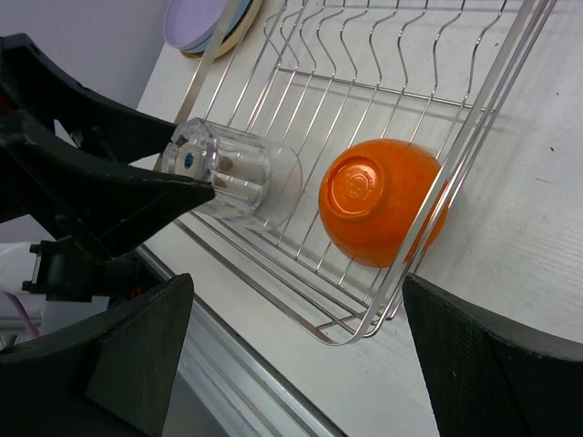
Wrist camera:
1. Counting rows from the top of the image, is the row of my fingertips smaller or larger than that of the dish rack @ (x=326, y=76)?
larger
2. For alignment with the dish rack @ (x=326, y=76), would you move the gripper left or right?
right
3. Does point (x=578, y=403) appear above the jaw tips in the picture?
no
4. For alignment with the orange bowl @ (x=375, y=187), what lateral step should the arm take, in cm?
right: 5.9 cm
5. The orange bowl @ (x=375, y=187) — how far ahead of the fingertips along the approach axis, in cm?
approximately 11.3 cm
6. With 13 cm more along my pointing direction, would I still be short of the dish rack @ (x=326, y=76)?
yes
